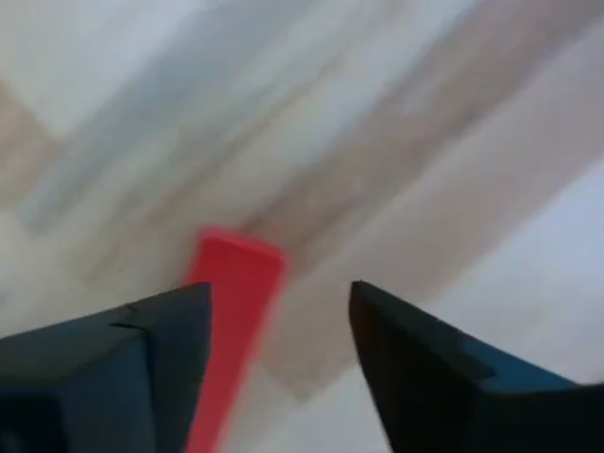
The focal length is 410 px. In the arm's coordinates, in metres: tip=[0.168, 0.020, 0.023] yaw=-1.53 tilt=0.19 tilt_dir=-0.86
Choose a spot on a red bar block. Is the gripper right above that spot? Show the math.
Red bar block: at (240, 263)
Spot straight below the gripper: (259, 266)
Error right in the image ≈ -0.007 m
Error up in the image ≈ 0.001 m
Image right, in the arm's axes = (cos(yaw), sin(yaw)) = (cos(-1.53), sin(-1.53)) = (0.041, -0.999)
Image up, in the arm's axes = (-sin(yaw), cos(yaw)) = (0.999, 0.041)
Move = error right · image right + error up · image up = -0.007 · (0.041, -0.999) + 0.001 · (0.999, 0.041) = (0.001, 0.007) m
Goal = tip + move = (0.168, 0.020) + (0.001, 0.007) = (0.169, 0.027) m
Distance to move = √(0.001² + 0.007²) = 0.007 m
Lined up (within 0.02 m)? 0.007 < 0.02, so yes
